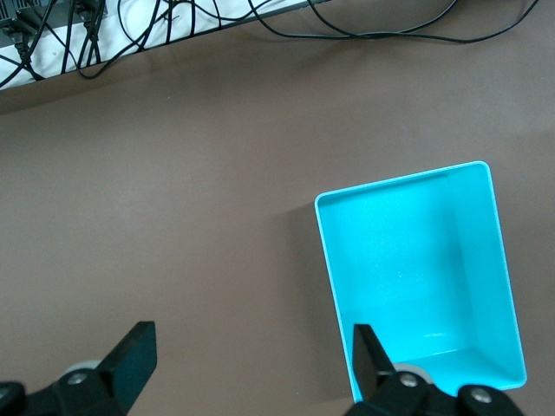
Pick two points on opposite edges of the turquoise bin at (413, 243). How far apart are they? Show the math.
Actual size ≈ 25.4 cm
Edge pixels: (335, 303), (507, 272)
Apparent size = √((507 - 335)² + (303 - 272)²) = 175 px
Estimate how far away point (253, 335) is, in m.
0.571
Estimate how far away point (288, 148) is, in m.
0.563
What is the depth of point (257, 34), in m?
0.559
